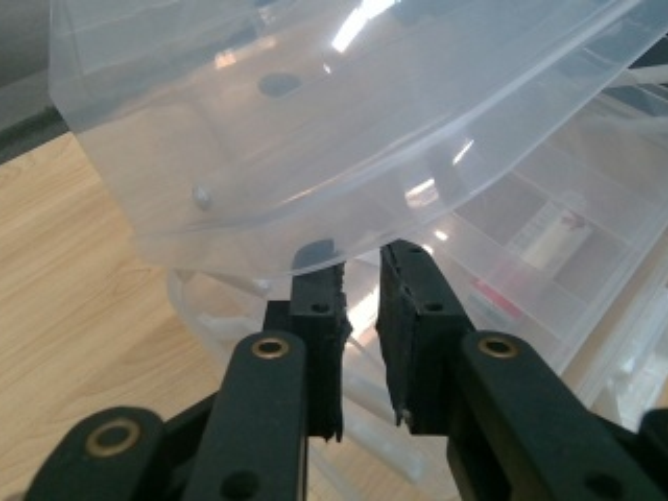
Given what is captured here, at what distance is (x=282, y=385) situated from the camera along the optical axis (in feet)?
0.208

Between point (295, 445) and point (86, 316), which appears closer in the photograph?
point (295, 445)

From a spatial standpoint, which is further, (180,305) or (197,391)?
(180,305)

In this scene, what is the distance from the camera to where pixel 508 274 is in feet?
1.281

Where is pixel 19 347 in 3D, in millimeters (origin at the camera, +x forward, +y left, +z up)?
(285, 208, -64)

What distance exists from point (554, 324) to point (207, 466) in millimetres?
368

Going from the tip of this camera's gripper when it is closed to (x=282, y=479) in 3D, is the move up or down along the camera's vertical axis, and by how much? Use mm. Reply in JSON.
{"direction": "down", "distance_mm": 18}

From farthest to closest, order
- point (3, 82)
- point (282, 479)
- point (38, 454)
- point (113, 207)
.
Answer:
point (3, 82) → point (113, 207) → point (38, 454) → point (282, 479)

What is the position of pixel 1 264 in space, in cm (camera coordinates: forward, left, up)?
(32.0, 24.8, -1.0)

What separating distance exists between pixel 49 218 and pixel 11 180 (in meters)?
0.061

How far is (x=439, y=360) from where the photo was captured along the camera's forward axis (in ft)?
0.264

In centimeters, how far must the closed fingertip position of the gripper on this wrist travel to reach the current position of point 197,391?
20.9

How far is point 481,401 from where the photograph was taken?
0.065 metres

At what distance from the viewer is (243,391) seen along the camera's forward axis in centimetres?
6.2

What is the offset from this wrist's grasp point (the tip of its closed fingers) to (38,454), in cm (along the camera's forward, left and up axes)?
(13.8, 17.5, -11.2)

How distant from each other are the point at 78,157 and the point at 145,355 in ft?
0.693

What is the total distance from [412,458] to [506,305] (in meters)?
0.158

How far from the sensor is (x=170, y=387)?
0.282m

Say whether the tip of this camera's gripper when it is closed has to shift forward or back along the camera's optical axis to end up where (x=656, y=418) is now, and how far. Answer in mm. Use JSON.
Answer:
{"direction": "back", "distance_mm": 52}

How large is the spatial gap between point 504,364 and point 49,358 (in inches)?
12.06

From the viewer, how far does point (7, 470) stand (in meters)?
0.244

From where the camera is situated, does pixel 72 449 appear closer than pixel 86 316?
Yes

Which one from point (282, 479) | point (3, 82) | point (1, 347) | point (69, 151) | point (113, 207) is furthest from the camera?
point (3, 82)

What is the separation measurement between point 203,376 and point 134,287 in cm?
8.8

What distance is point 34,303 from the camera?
304 mm

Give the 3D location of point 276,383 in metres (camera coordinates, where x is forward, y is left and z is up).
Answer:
(0.064, 0.008, -0.019)

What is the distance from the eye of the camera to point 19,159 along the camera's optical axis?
38.3 cm
